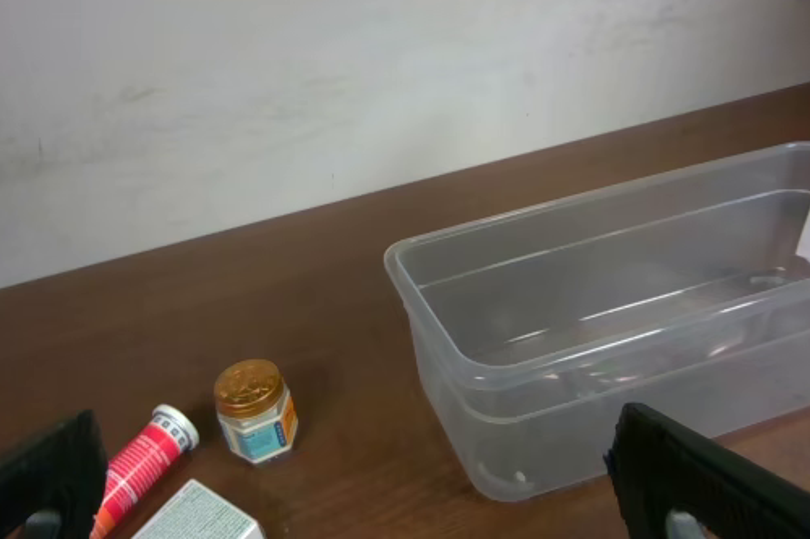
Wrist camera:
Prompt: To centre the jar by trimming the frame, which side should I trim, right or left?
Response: Right.

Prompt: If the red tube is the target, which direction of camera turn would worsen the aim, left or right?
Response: Right.

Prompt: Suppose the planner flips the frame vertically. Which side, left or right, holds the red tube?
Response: Left.

